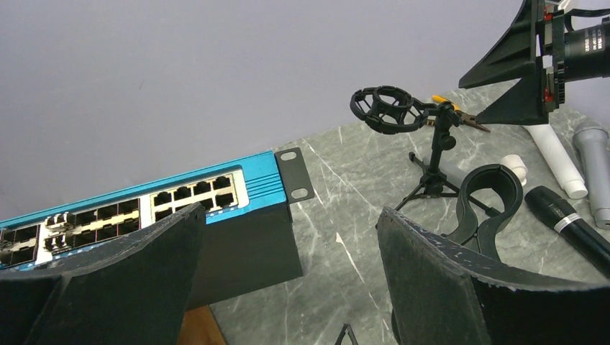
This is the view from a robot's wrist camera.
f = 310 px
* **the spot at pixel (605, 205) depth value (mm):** 469
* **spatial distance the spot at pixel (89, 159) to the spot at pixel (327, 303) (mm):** 521
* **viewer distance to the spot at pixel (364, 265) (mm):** 478
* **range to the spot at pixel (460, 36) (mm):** 688
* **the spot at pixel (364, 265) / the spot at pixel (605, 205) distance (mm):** 379
